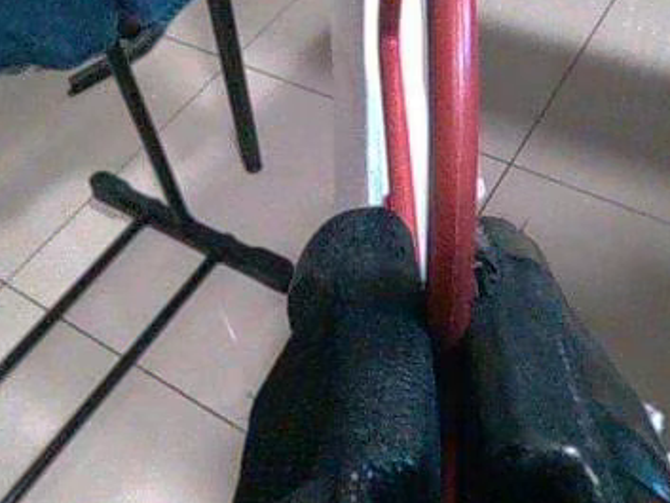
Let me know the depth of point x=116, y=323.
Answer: 107.1 cm.
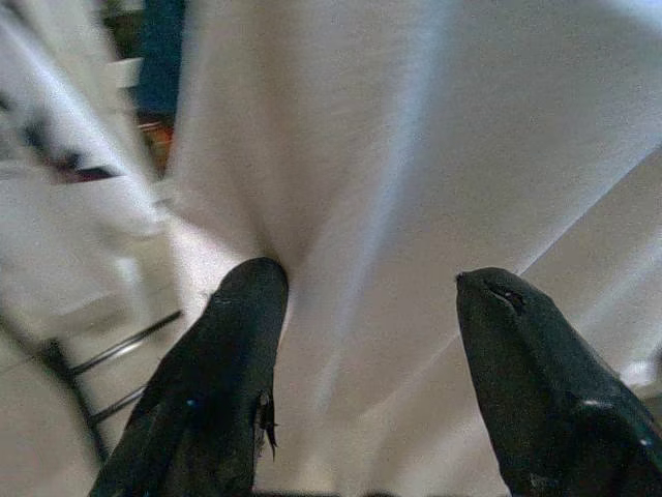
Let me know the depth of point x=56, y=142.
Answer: 48.8 cm.
